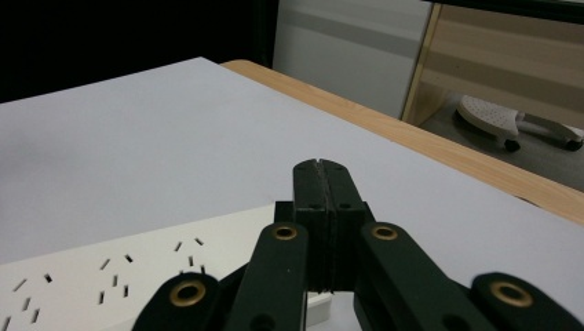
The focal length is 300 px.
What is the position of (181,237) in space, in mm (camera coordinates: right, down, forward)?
(-75, 49, 203)

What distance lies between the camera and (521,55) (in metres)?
1.058

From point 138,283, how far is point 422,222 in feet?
0.717

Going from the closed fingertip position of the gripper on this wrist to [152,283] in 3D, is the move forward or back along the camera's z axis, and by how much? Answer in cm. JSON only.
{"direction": "forward", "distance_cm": 6.3}

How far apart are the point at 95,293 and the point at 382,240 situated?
0.576 ft

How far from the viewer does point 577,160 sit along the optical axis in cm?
139.5

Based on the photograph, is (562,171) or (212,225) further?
(562,171)

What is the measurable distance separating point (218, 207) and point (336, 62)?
1.364 meters

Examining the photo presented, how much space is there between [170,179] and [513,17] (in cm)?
126.3

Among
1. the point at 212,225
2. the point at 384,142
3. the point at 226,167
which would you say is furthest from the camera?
the point at 384,142

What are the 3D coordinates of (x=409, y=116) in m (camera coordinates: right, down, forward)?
(0.564, -0.232, 1.425)

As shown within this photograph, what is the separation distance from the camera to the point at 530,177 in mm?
345

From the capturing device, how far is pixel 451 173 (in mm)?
313

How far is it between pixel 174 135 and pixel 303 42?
1348 mm

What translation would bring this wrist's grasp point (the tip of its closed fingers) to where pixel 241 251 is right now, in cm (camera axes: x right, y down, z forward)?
(-4.1, 5.0, 8.4)

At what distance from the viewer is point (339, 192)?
86 millimetres

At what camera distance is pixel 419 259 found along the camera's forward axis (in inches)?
2.48

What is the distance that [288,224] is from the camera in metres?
0.076

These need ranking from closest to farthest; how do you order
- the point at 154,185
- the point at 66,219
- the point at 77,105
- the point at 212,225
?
the point at 212,225, the point at 66,219, the point at 154,185, the point at 77,105

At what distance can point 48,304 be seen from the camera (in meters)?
0.163

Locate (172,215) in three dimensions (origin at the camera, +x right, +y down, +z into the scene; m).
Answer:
(-0.099, 0.042, 0.250)

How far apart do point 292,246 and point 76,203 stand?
10.49 inches

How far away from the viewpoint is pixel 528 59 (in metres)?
1.052

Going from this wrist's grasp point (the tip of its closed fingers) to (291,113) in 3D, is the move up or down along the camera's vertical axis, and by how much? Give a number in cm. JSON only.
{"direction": "up", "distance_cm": 7.5}

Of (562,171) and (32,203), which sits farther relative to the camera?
(562,171)

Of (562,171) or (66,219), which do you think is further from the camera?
(562,171)

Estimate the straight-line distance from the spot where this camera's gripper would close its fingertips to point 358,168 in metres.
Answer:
0.210
